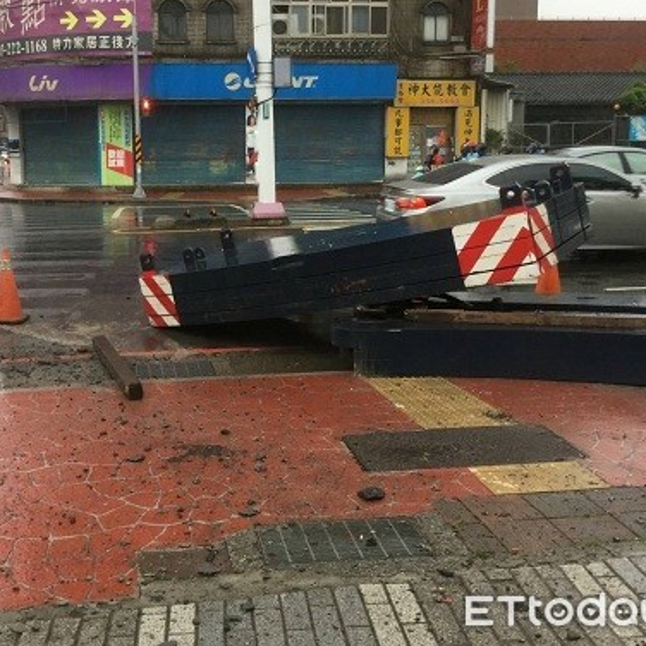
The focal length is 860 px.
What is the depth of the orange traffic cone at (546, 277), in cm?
921.1
